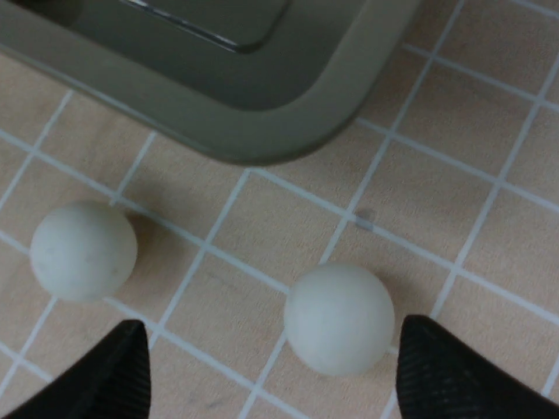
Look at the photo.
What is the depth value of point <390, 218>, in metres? ~0.223 m
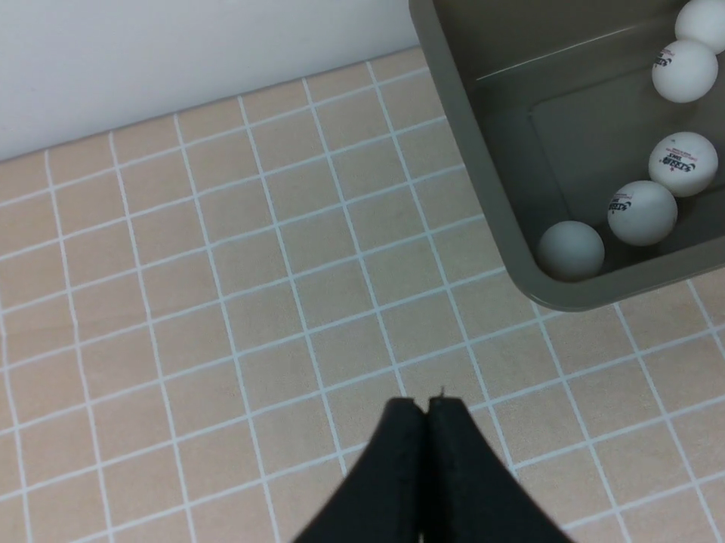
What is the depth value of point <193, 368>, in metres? ~0.444 m
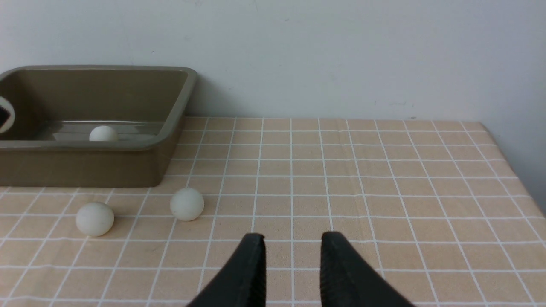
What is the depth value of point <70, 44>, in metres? ~0.626 m
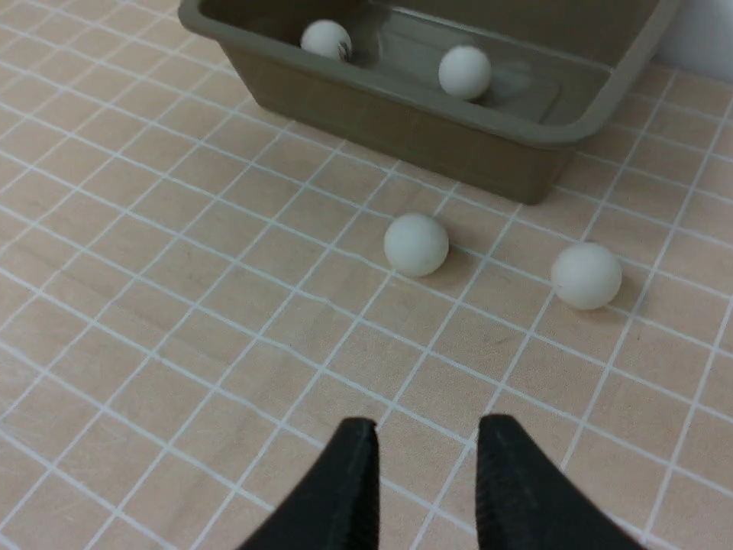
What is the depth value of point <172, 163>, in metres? ~0.530 m
